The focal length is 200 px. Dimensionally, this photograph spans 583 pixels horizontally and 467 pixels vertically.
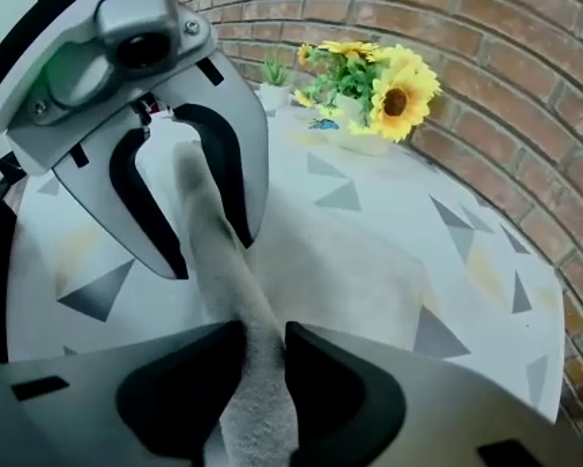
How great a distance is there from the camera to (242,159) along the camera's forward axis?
3.98 inches

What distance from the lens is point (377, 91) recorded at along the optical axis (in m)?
0.20

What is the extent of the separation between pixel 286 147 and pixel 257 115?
205 millimetres

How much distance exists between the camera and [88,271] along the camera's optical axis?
12.6 centimetres

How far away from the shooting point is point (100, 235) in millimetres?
149

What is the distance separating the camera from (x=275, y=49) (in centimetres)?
40.6

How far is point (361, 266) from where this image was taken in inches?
6.93

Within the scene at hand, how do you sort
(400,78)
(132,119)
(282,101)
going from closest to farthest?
(132,119), (400,78), (282,101)

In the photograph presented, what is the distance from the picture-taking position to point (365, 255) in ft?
0.60

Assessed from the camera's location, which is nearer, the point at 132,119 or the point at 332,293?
the point at 132,119

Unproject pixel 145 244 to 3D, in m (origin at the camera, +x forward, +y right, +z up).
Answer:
(0.092, -0.077, -0.007)

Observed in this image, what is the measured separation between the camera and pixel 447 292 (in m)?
0.17

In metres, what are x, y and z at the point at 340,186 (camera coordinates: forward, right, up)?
(0.244, 0.060, 0.056)

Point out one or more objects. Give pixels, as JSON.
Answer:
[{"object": "red brick wall", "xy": [535, 7]}]

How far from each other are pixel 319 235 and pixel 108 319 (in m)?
0.19

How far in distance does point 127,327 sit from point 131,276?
0.04 metres

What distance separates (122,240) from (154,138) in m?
0.28

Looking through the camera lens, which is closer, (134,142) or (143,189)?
(134,142)
